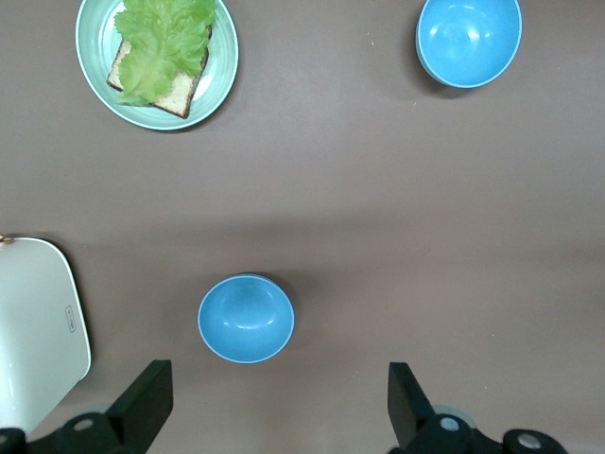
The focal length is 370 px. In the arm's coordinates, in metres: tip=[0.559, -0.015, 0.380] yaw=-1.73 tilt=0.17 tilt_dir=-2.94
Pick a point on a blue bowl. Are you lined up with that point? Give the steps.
Blue bowl: pixel (247, 314)
Going straight down, the gripper lands at: (282, 210)
Gap right in the picture ≈ -0.060 m
Gap up in the picture ≈ -0.156 m
Picture right, in the arm's axes = (cos(yaw), sin(yaw)) = (cos(-1.73), sin(-1.73)) = (-0.159, -0.987)
Picture up, in the arm's axes = (-sin(yaw), cos(yaw)) = (0.987, -0.159)
Move = gap right · picture right + gap up · picture up = -0.060 · (-0.159, -0.987) + (-0.156) · (0.987, -0.159) = (-0.144, 0.084) m
Target = tip + move = (0.559, -0.015) + (-0.144, 0.084) = (0.415, 0.069) m
Length of the move = √((-0.144)² + 0.084²) = 0.167 m
Lined up (within 0.02 m)? 0.167 ≥ 0.02, so no
